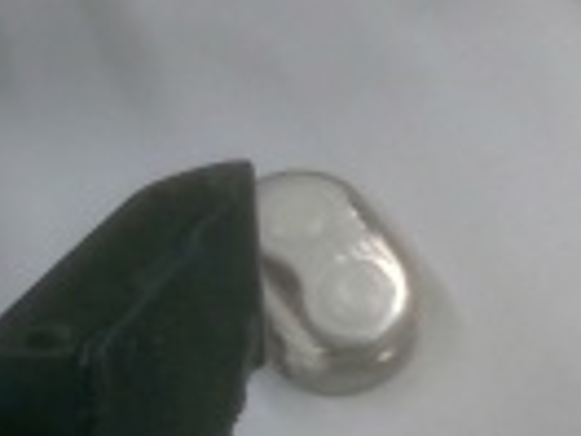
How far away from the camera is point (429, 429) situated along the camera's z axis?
0.23 meters

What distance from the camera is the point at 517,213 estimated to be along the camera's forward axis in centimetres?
27.2

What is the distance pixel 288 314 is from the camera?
243 millimetres

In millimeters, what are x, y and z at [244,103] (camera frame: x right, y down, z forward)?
(-13, -37, 314)

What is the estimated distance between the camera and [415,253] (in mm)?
269

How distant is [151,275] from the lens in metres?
0.08

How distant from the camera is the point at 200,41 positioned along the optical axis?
0.34 meters

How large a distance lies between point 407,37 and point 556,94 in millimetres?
57

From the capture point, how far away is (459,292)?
0.846 ft

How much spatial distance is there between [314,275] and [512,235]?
0.06 meters

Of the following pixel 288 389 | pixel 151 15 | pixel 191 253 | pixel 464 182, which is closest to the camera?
pixel 191 253

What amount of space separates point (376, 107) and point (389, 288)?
3.35 inches

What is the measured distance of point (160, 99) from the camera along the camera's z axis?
0.32 meters

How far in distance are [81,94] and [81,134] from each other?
1.8cm

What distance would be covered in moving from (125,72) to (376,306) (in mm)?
137

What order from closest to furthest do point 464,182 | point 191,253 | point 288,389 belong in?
point 191,253 < point 288,389 < point 464,182

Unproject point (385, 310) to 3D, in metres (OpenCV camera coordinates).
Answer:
(0.023, 0.022, 0.236)

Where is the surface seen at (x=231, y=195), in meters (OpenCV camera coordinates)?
(-0.005, -0.002, 0.092)

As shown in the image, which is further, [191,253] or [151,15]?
[151,15]

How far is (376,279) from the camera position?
24.3 cm

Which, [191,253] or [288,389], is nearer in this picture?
[191,253]

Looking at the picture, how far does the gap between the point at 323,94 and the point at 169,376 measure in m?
0.24

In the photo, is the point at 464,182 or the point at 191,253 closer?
the point at 191,253
